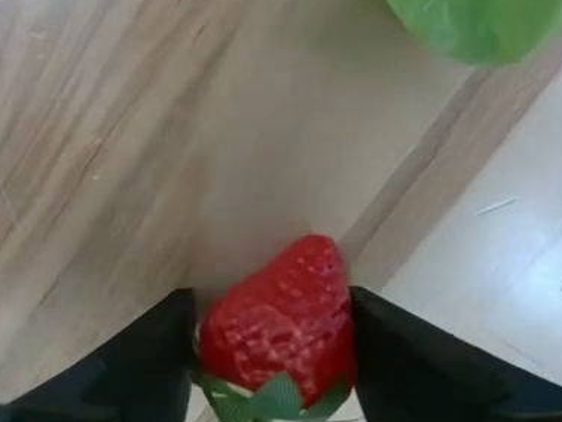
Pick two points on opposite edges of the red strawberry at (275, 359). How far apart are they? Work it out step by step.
Real span ≈ 3.1 cm
Edge pixels: (196, 365), (355, 355)
Span in pixels = √((355 − 196)² + (365 − 355)²) = 159 px
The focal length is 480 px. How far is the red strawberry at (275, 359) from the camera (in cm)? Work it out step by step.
Distance = focal length × real span / span in pixels = 480 × 3.1 / 159 = 9.4 cm
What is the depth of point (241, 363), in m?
0.088
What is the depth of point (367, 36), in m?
0.090
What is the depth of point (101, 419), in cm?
5.3
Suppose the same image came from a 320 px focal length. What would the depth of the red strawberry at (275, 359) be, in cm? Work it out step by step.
Distance = focal length × real span / span in pixels = 320 × 3.1 / 159 = 6.2 cm
